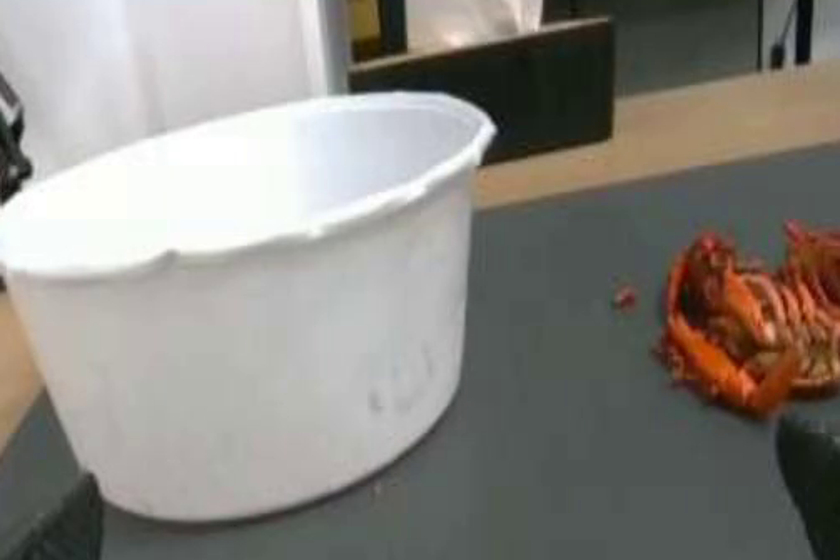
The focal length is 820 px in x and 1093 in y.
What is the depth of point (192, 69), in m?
0.809
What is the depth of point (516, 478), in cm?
33.0
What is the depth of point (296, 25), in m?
0.799
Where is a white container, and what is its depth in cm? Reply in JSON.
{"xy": [236, 286], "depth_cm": 29.2}
